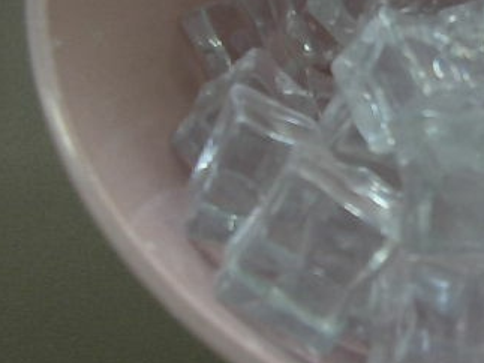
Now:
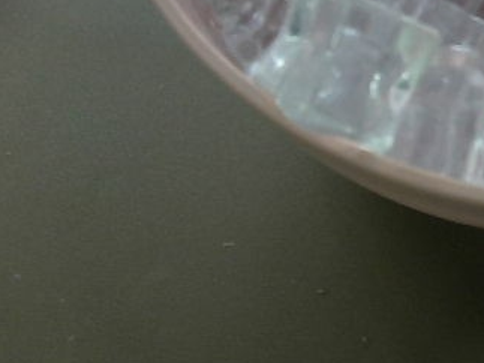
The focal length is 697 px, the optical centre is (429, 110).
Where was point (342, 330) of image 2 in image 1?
out of view
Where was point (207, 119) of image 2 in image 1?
hidden
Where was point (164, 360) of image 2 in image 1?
out of view
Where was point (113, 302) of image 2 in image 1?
out of view
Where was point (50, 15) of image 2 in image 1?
out of view
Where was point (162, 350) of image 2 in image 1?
out of view
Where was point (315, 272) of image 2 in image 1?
out of view
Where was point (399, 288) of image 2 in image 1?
out of view
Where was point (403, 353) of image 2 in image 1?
out of view
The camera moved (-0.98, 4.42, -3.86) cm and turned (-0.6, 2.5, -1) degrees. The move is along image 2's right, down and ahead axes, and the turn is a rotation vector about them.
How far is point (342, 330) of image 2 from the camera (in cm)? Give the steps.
Match in image 1: out of view, so can't triangulate
Depth ~ 20.1 cm
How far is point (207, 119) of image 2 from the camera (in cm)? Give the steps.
Match in image 1: hidden, so can't triangulate
Depth ~ 23.0 cm
